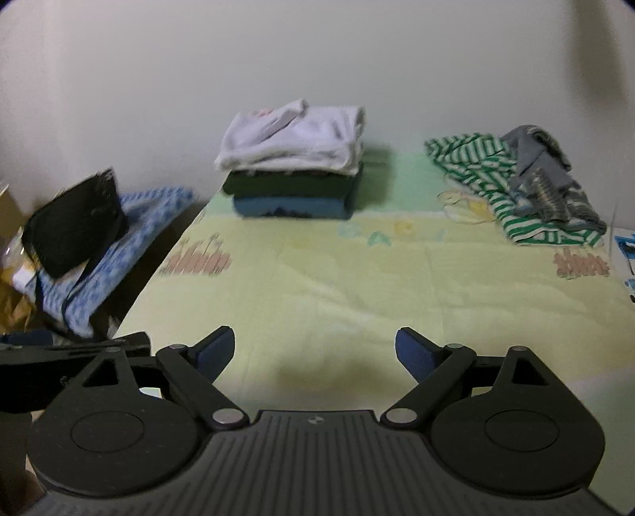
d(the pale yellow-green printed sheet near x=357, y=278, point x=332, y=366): 129 mm
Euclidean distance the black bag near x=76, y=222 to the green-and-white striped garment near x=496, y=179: 849 mm
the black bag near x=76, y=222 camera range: 482 mm
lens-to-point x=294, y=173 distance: 431 mm
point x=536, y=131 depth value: 408 mm
